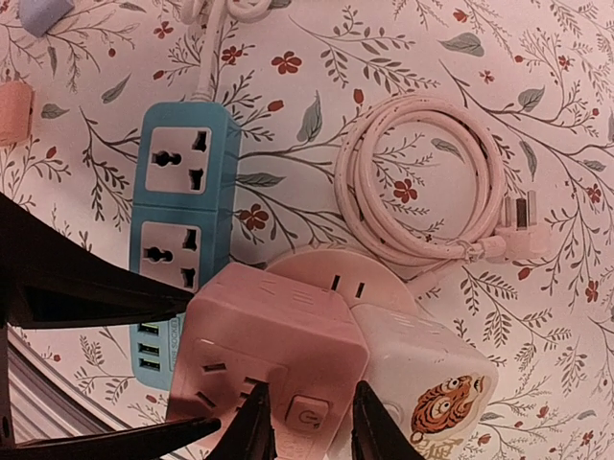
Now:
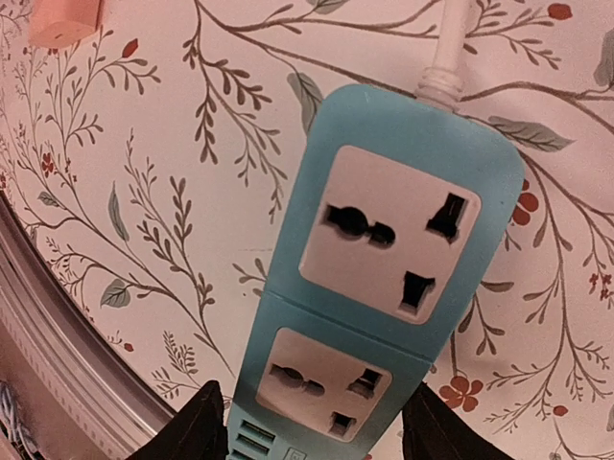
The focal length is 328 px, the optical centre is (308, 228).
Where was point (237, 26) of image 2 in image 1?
[110, 142]
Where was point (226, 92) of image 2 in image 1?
[107, 180]
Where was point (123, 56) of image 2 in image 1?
[47, 157]
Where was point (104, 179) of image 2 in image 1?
hidden
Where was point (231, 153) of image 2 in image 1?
[111, 214]
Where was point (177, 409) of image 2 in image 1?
[94, 400]
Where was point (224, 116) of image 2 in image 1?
[106, 194]
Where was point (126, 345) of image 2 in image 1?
[55, 357]
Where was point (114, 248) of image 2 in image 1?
hidden
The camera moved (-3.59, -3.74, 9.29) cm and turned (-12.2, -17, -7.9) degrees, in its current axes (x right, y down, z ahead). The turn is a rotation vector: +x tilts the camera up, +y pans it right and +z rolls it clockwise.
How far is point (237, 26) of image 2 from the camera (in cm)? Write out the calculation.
In image 1: (110, 142)
Lens distortion: too large to triangulate
Depth: about 10.1 cm
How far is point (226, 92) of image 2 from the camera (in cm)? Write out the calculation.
In image 1: (107, 180)
Lens distortion: too large to triangulate
Depth: about 10.8 cm
